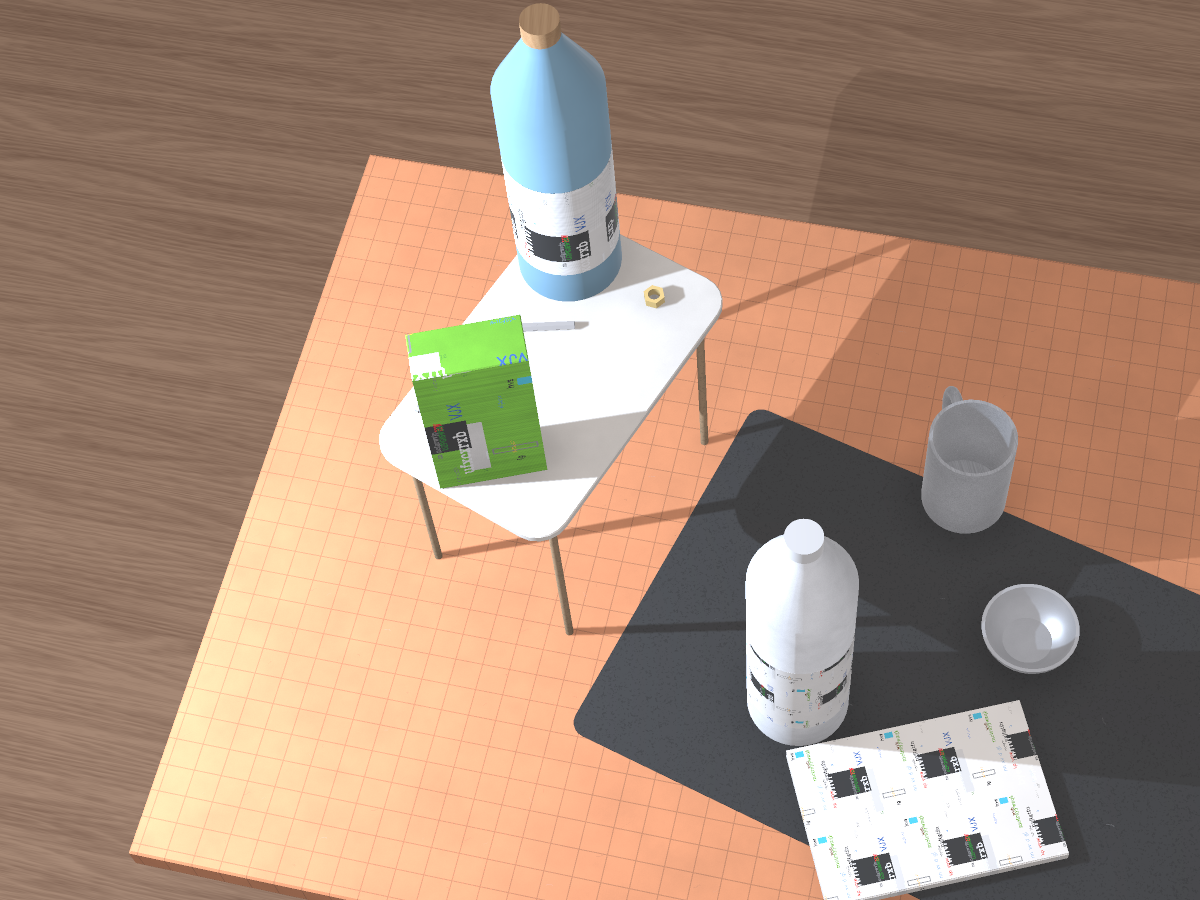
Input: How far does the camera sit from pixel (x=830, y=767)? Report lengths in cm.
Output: I'd say 190 cm.
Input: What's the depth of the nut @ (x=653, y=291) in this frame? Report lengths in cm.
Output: Its depth is about 188 cm.
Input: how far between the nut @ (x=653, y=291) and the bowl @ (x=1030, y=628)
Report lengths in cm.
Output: Estimated: 45 cm.
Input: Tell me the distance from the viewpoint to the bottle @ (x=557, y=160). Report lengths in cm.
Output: Approximately 171 cm.
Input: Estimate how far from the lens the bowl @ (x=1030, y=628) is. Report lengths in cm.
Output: I'd say 196 cm.
